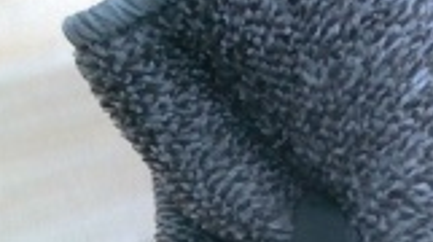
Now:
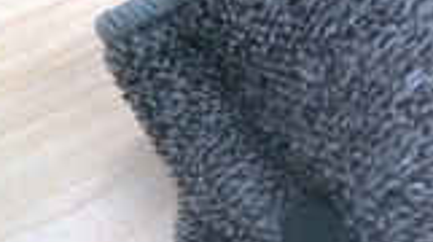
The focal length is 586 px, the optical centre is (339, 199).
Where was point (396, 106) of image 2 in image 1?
moved
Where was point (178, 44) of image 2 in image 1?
moved
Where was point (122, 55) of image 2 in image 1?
moved
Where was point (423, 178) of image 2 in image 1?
moved
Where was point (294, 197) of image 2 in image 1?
moved
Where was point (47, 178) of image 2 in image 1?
out of view
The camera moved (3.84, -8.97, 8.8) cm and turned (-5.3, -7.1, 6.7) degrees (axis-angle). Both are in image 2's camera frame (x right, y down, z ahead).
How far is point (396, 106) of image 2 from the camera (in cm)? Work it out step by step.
Match in image 1: it moved, so can't triangulate
Estimated depth ≈ 8.2 cm
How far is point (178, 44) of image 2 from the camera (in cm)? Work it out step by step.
Match in image 1: it moved, so can't triangulate
Estimated depth ≈ 8.9 cm
